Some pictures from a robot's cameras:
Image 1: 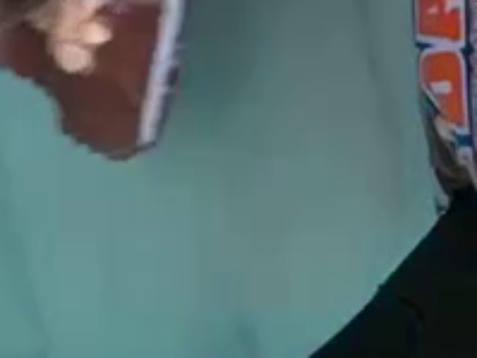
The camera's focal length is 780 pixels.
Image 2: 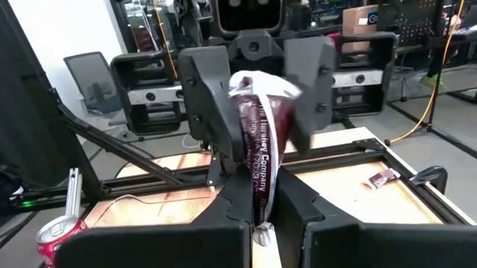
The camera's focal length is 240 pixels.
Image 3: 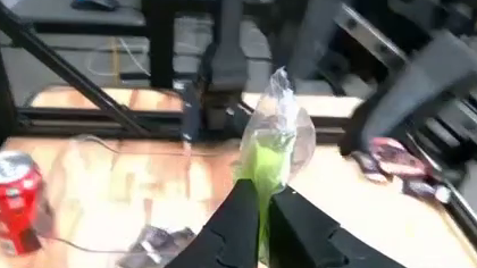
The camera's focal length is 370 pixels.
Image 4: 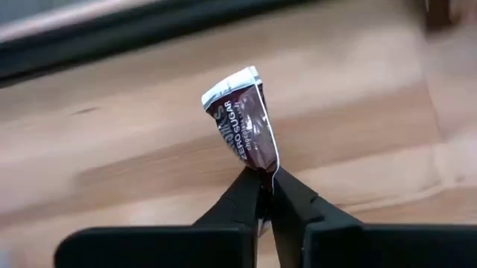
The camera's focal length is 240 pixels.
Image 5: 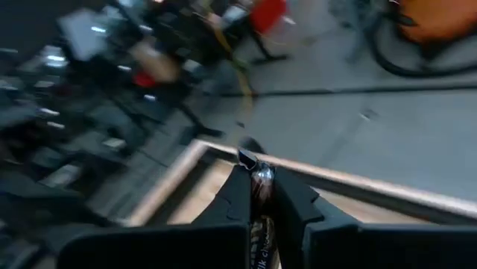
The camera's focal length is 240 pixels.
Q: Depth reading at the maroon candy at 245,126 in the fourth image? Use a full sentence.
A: The maroon candy at 245,126 in the fourth image is at a depth of 9.7 cm.
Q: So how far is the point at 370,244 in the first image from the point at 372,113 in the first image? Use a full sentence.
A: The direct distance between the point at 370,244 in the first image and the point at 372,113 in the first image works out to 2.3 cm.
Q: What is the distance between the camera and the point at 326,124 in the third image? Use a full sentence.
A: From where the picture was taken, the point at 326,124 in the third image is about 75.0 cm away.
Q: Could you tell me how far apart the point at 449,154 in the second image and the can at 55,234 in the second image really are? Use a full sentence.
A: The vector from the point at 449,154 in the second image to the can at 55,234 in the second image has a length of 240.3 cm.
